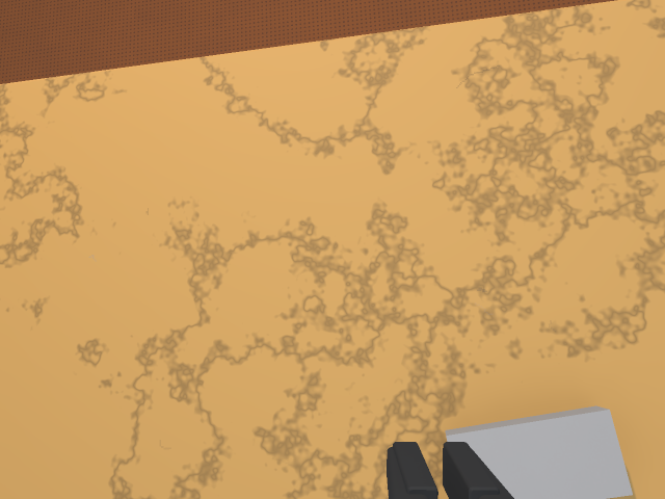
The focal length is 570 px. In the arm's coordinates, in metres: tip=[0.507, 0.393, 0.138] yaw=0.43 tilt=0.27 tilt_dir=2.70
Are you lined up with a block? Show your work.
Block: pixel (552, 454)
Spot straight below the gripper: (430, 433)
Offset right in the image ≈ 0.040 m
Offset up in the image ≈ -0.004 m
Image right, in the arm's axes = (cos(yaw), sin(yaw)) = (cos(0.43), sin(0.43)) = (0.909, 0.417)
Image up, in the arm's axes = (-sin(yaw), cos(yaw)) = (-0.417, 0.909)
Move = offset right × image right + offset up × image up = 0.040 × (0.909, 0.417) + (-0.004) × (-0.417, 0.909) = (0.038, 0.013) m
Target = tip + move = (0.507, 0.393) + (0.038, 0.013) = (0.545, 0.406) m
Length of the move = √(0.038² + 0.013²) = 0.040 m
Lined up (within 0.02 m)? 0.040 ≥ 0.02, so no
